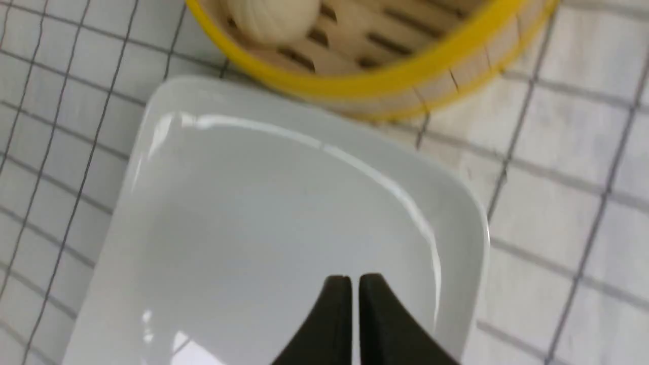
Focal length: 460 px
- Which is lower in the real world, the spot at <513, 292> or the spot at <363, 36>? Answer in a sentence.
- It's the spot at <513, 292>.
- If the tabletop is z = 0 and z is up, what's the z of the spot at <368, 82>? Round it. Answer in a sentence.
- It's 7 cm up.
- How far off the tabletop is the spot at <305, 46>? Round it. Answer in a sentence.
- Its height is 3 cm.
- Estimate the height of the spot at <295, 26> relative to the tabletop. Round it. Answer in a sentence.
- Its height is 4 cm.
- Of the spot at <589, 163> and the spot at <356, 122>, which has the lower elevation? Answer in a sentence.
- The spot at <589, 163> is lower.
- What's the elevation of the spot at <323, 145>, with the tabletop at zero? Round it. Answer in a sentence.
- Its height is 2 cm.
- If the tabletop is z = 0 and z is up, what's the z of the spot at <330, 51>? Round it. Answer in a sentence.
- It's 3 cm up.
